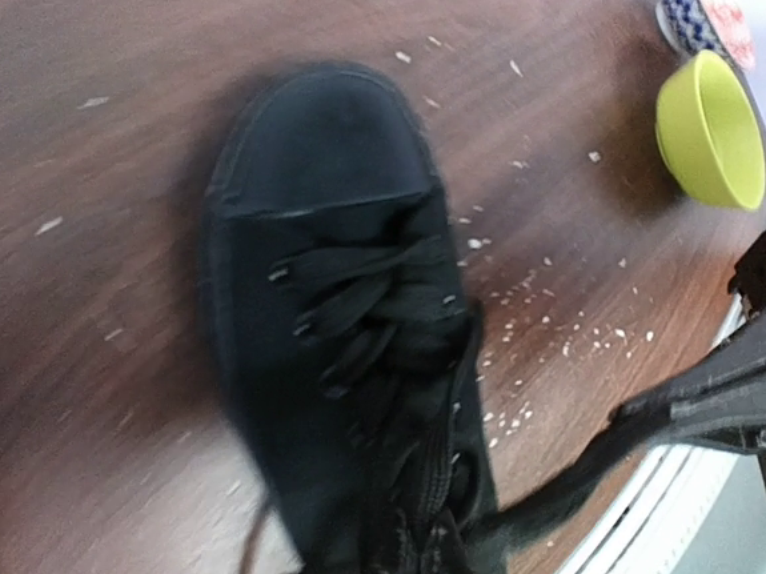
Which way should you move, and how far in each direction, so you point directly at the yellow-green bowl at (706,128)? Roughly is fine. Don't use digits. Right: one hundred sixty-eight millimetres, up: eighty-eight millimetres.
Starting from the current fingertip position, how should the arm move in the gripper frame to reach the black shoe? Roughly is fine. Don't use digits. Left: twenty millimetres, up: thirty millimetres, forward: forty-three millimetres.
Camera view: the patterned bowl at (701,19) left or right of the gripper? Right.
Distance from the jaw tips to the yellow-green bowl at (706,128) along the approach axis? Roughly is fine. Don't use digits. One hundred seventy-three millimetres.
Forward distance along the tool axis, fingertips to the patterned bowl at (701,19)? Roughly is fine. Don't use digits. Two hundred thirty-nine millimetres.
